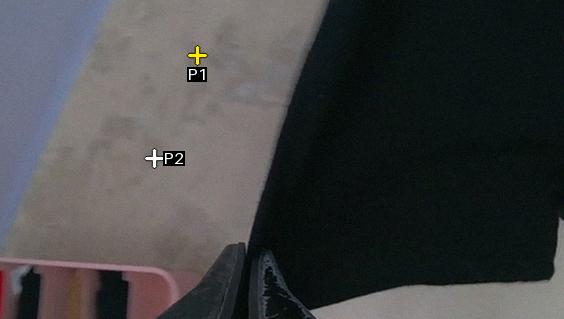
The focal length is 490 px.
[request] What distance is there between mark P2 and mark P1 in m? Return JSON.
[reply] {"value_m": 0.129}
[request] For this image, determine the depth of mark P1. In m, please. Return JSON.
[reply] {"value_m": 0.563}
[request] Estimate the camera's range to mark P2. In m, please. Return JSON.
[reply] {"value_m": 0.567}
